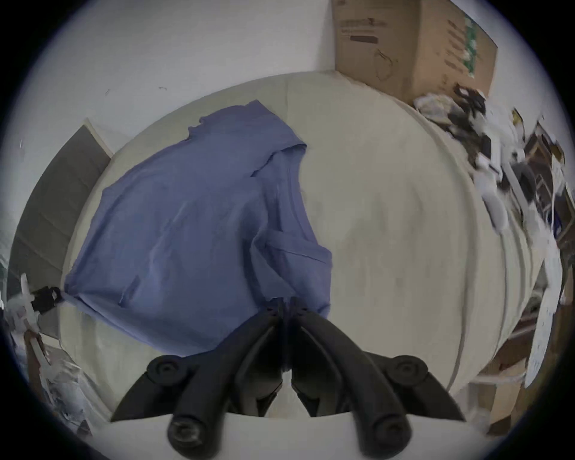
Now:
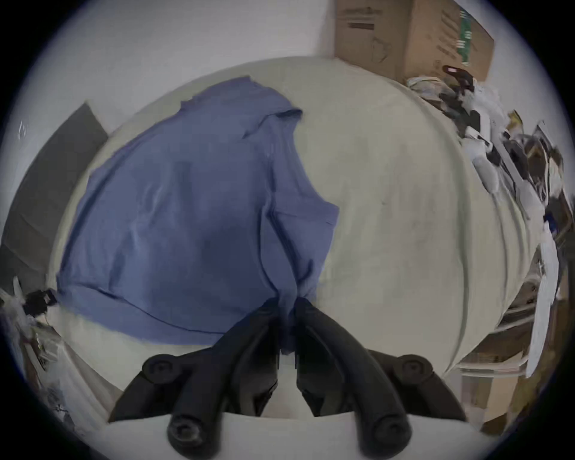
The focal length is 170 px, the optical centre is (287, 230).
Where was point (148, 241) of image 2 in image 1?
[170, 307]
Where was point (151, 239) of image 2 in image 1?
[174, 306]
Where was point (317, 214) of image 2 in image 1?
moved
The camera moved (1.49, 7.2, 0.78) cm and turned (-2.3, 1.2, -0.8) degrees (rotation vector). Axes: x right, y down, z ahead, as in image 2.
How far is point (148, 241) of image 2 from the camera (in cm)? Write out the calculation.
Same point in image 1: (170, 307)
Lens distortion: too large to triangulate
Depth: about 15.3 cm
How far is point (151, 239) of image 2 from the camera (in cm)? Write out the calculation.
Same point in image 1: (174, 306)
Lens distortion: too large to triangulate
Depth: about 15.4 cm
